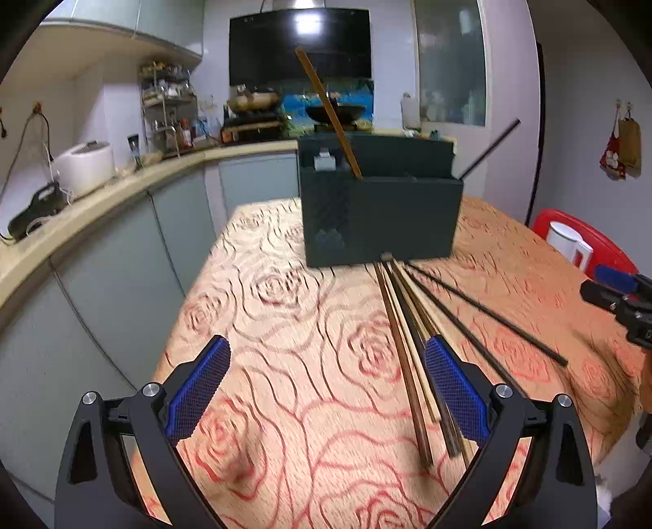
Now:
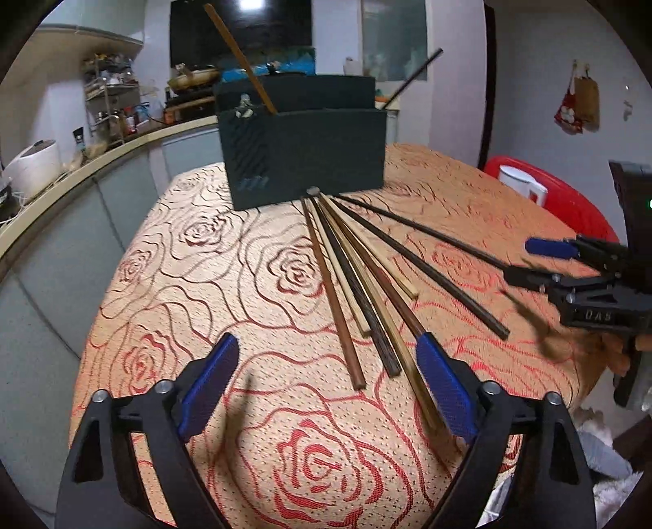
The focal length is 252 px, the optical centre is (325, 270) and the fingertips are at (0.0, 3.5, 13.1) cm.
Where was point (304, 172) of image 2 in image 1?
[380, 237]
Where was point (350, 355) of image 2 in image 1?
[422, 440]
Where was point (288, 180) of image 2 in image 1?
[364, 244]
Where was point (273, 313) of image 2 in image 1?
[356, 394]
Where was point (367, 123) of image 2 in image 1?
[445, 195]
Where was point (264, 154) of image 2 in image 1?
[345, 216]
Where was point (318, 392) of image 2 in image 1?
[393, 468]
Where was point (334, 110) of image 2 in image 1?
[416, 179]
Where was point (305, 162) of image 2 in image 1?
[383, 227]
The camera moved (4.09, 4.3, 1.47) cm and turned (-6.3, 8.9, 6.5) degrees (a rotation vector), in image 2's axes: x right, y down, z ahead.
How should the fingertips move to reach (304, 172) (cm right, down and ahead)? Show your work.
Same point in image 1: (380, 237)
Lens distortion: too large to triangulate
Depth ≈ 29.1 cm
Right of the camera ≈ -2.5 cm
Down from the camera ≈ -12.0 cm
Offset = (right, down, depth) − fingertips = (-2.5, -12.0, 29.1) − (0.0, 3.5, 13.1) = (-2.5, -15.5, 16.0) cm
If I closed now, would that point be between the fingertips? no
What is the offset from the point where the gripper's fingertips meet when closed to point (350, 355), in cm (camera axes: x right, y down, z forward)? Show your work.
Same point in image 1: (422, 440)
Lens distortion: too large to triangulate
Depth ≈ 13.7 cm
Right of the camera ≈ 1.4 cm
Down from the camera ≈ 4.9 cm
Offset = (right, down, depth) − fingertips = (1.4, 4.9, 13.7) − (0.0, 3.5, 13.1) = (1.4, 1.4, 0.6) cm
If I closed now, would that point be between the fingertips? maybe
